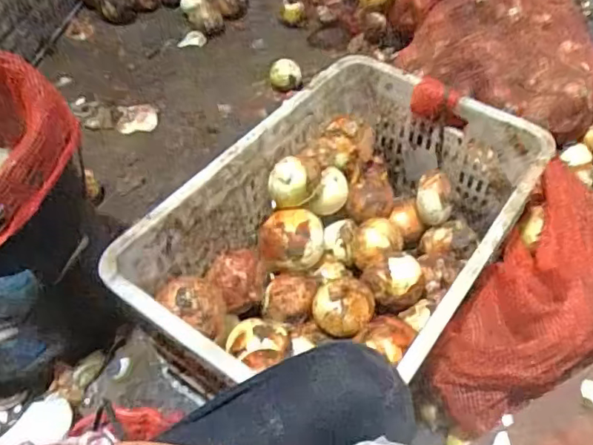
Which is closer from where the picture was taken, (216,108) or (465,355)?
(465,355)

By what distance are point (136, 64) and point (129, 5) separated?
0.631 feet

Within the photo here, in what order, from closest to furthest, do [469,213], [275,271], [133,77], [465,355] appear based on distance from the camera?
[465,355] → [275,271] → [469,213] → [133,77]

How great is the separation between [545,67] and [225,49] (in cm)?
78.7

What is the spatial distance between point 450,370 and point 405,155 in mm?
429

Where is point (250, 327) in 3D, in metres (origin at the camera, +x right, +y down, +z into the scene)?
(-0.059, 0.138, 0.715)

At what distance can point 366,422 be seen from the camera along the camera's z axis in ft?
1.137

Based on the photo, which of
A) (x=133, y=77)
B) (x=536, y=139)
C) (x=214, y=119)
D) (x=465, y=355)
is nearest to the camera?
(x=465, y=355)

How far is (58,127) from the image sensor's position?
67.3 centimetres

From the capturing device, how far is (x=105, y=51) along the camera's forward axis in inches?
55.79

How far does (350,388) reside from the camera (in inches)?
14.21

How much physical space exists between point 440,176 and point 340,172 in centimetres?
16.2

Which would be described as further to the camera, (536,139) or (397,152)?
(397,152)

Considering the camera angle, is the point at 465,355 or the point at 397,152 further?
the point at 397,152

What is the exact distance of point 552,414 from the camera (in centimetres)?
45.7

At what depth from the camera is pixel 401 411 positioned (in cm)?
36.8

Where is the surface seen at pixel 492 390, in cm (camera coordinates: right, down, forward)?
(23.0, 19.7, 60.9)

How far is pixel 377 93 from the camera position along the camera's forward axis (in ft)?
2.901

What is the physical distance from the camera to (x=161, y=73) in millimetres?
1335

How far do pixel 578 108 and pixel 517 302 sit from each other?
50.8cm

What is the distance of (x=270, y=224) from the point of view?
0.799 meters

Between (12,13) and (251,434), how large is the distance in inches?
46.73

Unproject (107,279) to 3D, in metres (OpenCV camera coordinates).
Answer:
(-0.206, 0.063, 0.613)
